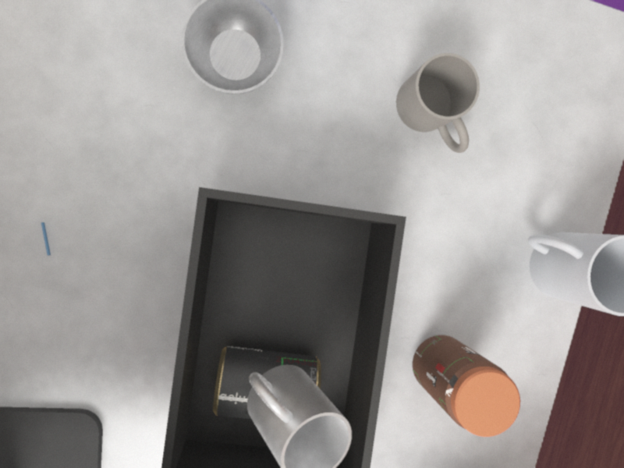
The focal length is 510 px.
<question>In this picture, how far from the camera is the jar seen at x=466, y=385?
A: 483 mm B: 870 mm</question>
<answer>A</answer>
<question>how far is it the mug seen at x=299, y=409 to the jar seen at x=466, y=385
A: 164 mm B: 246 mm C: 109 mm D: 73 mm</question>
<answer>A</answer>
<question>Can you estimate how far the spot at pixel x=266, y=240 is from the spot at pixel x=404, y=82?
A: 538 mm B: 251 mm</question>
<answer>B</answer>
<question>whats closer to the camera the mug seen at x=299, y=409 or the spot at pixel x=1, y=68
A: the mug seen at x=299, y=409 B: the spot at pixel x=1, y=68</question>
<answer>A</answer>
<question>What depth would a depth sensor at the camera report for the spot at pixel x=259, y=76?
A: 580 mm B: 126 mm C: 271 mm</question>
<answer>A</answer>
